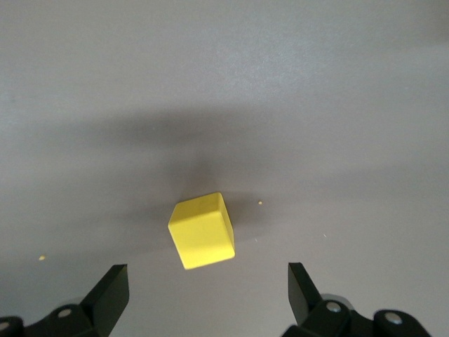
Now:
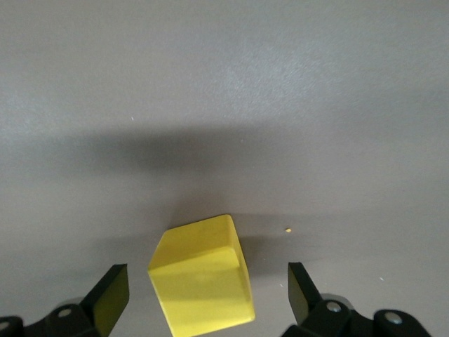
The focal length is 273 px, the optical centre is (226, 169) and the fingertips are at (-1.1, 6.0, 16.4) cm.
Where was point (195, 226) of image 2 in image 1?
[196, 200]
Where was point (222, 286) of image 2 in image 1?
[214, 234]
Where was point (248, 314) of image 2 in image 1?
[231, 252]
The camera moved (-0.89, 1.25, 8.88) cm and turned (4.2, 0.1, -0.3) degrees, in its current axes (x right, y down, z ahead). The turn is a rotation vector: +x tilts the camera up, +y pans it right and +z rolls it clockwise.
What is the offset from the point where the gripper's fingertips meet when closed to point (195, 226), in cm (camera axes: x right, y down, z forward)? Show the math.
In image 1: (196, 200)
Lens distortion: small
Corrected for the turn = (196, 200) rotated by (-4.2, -0.1, 0.3) degrees = (195, 220)
Disparity in y = 220 - 226 = -6 px, too small to triangulate
Depth by eye: about 18.3 cm
Right of the camera = (x - centre x) * depth / focal length = (195 - 226) * 18.3 / 273 = -2.1 cm
Down from the camera = (y - centre y) * depth / focal length = (226 - 169) * 18.3 / 273 = 3.8 cm
Offset = (right, down, depth) - fingertips = (-2.1, 3.8, 18.3) - (-1.1, 6.0, 16.4) = (-1.0, -2.2, 1.9) cm
Between the fingers? no
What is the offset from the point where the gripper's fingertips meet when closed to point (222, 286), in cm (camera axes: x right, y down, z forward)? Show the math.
In image 1: (214, 234)
Lens distortion: small
Corrected for the turn = (214, 234) rotated by (-4.2, -0.1, 0.3) degrees = (213, 256)
Disparity in y = 256 - 286 = -30 px
Pixels from centre = 256 - 169 = 87 px
Depth = (focal length * move down - pixels from centre * move ahead) / disparity = (273 * 1.25 - 87 * 8.88) / (-30) = (341.25 - 772.56) / (-30) = -431.31 / (-30) = 14.4 cm
Right of the camera = (x - centre x) * depth / focal length = (222 - 226) * 14.4 / 273 = -0.2 cm
Down from the camera = (y - centre y) * depth / focal length = (286 - 169) * 14.4 / 273 = 6.2 cm
Offset = (right, down, depth) - fingertips = (-0.2, 6.2, 14.4) - (-1.1, 6.0, 16.4) = (0.9, 0.2, -2.0) cm
Between the fingers? yes
